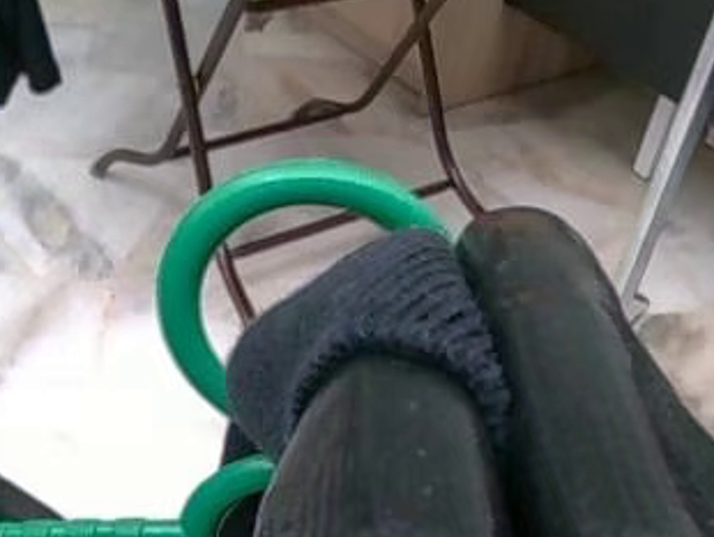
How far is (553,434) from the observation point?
0.205 feet

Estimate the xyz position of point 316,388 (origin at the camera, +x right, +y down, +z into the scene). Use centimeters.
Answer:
(-0.3, 0.9, 7.0)

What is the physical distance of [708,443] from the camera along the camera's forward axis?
0.220ft

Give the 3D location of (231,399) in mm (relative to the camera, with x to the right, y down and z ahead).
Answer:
(-13, 13, 96)

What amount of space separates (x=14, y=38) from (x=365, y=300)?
97.1 cm

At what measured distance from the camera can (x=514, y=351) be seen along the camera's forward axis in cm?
6.9

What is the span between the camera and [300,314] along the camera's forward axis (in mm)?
81

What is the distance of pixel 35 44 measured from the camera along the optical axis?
96.9cm

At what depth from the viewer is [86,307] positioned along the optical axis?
1347 millimetres

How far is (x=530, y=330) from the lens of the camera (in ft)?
0.23

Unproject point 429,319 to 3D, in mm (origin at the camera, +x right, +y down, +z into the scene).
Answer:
(6, 4, 71)

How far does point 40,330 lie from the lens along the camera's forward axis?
4.283 ft

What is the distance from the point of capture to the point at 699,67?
0.91m
